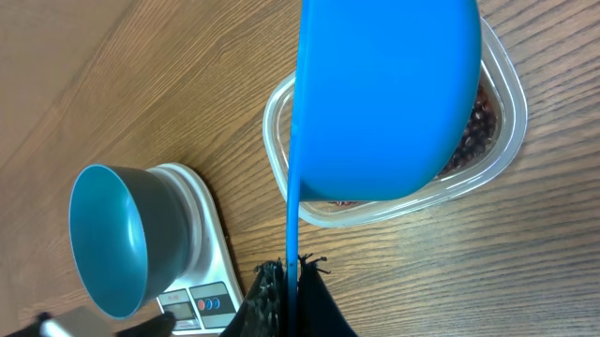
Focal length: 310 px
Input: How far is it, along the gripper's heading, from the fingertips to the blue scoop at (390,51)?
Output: 0.9 cm.
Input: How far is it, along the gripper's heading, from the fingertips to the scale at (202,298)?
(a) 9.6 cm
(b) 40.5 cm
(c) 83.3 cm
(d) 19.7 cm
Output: d
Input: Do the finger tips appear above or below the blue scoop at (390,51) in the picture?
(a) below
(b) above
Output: a
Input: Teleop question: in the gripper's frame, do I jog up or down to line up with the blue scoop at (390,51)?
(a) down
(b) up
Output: b
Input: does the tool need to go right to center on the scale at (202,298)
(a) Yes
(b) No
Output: b
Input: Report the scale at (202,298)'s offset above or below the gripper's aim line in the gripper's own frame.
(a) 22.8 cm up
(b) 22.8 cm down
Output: b
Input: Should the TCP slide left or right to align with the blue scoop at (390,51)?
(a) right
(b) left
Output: a
